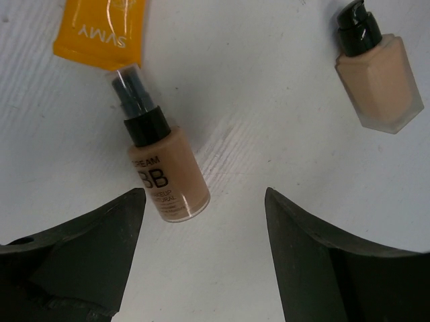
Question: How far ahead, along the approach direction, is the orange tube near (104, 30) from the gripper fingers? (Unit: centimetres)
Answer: 6 cm more.

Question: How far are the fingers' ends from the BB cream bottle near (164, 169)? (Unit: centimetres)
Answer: Approximately 3 cm.

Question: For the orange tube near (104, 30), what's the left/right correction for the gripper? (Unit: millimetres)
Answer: Approximately 52 mm to the left.

